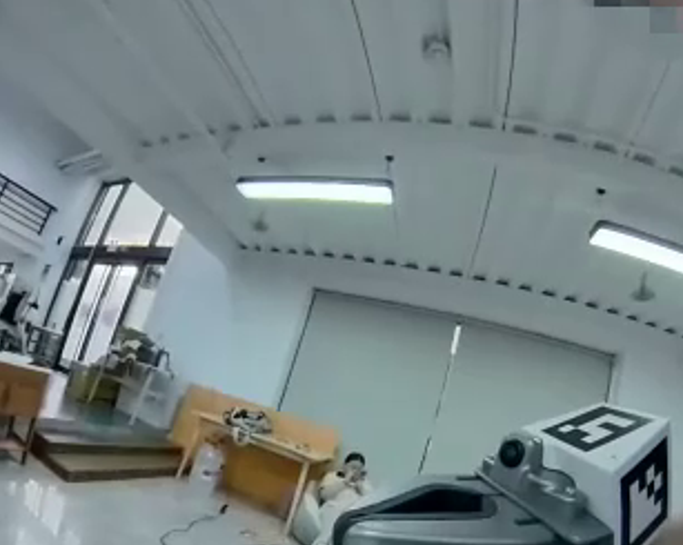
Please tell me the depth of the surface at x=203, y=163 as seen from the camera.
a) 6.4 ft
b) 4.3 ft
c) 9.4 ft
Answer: c
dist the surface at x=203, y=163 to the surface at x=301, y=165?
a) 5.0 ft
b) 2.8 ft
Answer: b
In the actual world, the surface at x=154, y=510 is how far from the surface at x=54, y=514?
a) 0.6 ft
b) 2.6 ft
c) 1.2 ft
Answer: b
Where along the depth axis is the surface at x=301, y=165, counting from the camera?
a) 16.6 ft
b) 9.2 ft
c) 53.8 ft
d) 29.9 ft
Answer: b
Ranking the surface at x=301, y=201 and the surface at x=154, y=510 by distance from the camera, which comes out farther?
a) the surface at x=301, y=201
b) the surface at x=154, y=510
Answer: a
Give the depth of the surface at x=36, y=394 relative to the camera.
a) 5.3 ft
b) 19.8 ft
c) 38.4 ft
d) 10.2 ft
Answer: a
